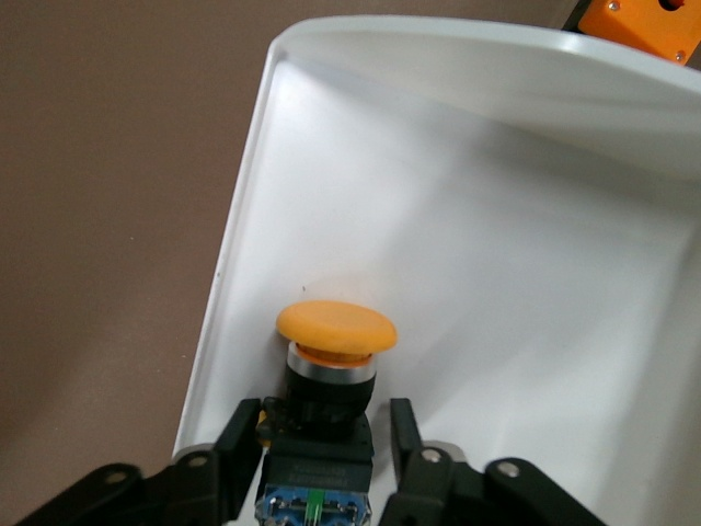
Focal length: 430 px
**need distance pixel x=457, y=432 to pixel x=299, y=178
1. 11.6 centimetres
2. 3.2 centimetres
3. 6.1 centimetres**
1

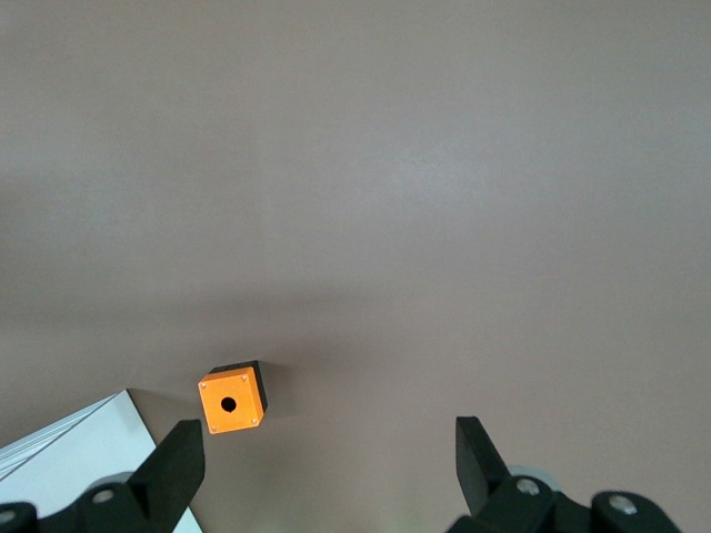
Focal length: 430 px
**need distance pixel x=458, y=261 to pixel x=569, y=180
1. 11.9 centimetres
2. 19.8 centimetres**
2

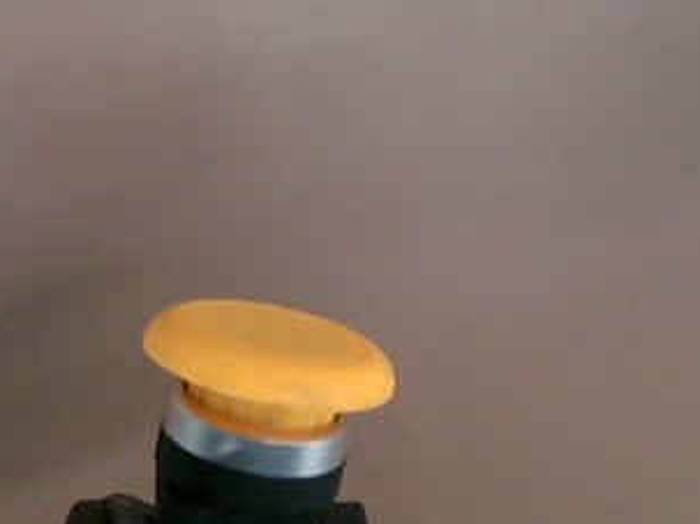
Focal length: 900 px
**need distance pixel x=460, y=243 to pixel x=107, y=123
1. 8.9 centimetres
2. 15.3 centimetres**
2

